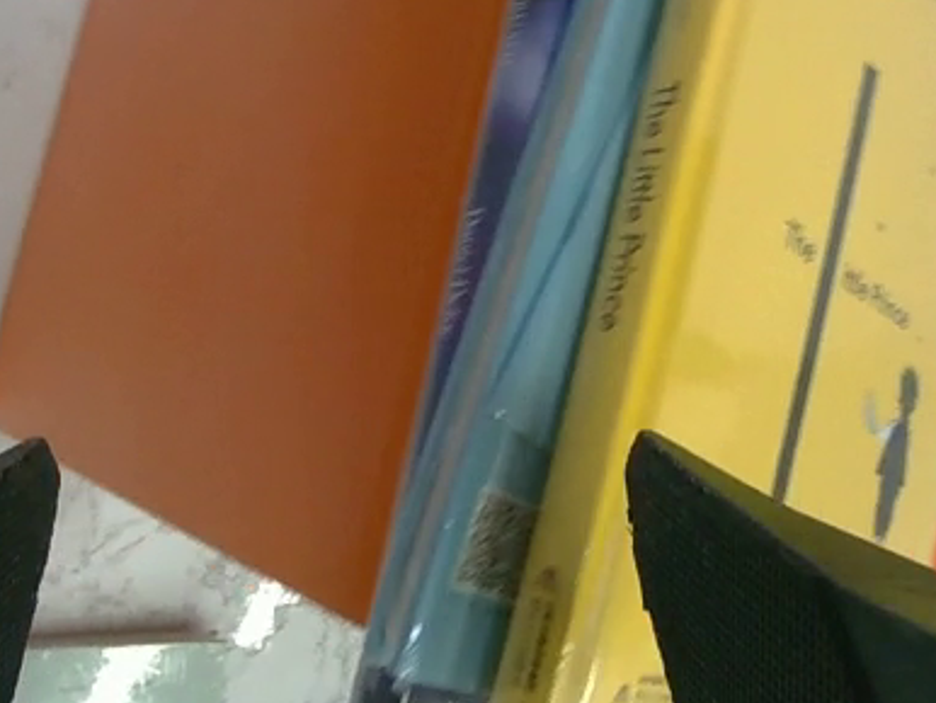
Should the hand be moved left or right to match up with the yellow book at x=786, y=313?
Right

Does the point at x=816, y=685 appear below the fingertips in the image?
Yes

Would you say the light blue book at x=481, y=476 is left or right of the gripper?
Right

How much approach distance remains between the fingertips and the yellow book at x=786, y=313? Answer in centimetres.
Around 5.1 centimetres

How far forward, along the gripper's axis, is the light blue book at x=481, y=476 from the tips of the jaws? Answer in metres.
Around 0.013 metres

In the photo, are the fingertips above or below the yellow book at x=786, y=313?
Below

